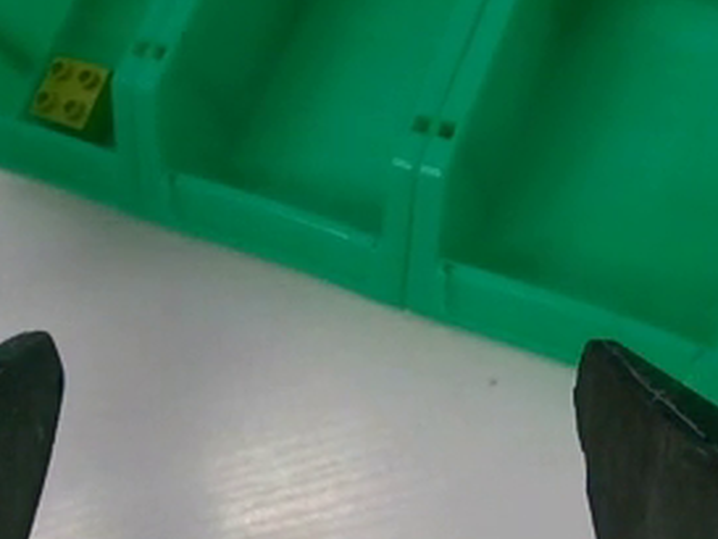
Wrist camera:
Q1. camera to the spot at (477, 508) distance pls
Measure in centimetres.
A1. That's 39.8 centimetres.

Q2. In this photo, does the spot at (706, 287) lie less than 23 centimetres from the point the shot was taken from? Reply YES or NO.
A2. NO

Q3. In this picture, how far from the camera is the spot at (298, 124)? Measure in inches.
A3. 18.1 inches or so.

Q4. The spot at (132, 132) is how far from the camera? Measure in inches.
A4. 16.1 inches.

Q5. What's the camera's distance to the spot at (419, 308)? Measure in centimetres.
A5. Its depth is about 39.2 centimetres.

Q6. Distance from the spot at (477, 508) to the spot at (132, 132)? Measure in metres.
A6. Roughly 0.199 metres in a straight line.

